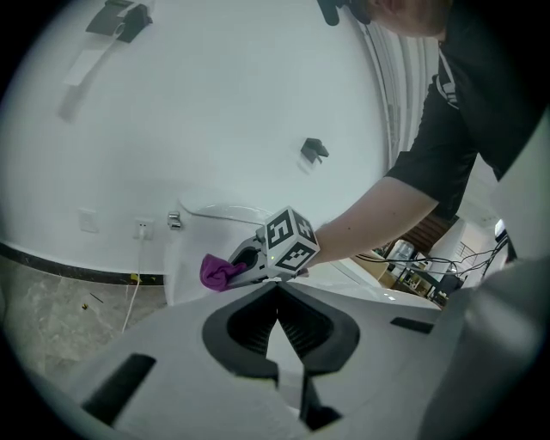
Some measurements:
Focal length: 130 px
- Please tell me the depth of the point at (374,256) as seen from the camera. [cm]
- 105.8 cm.
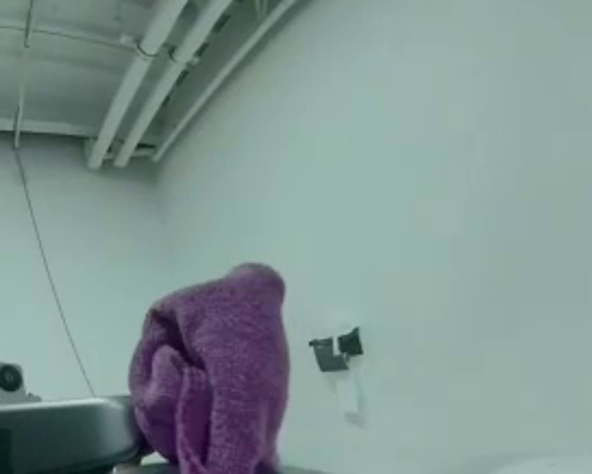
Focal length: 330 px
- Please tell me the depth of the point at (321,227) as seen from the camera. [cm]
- 138.4 cm.
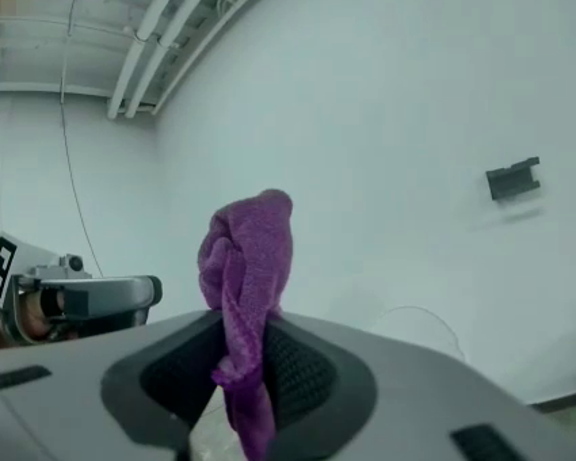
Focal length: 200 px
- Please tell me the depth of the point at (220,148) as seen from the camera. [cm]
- 120.6 cm.
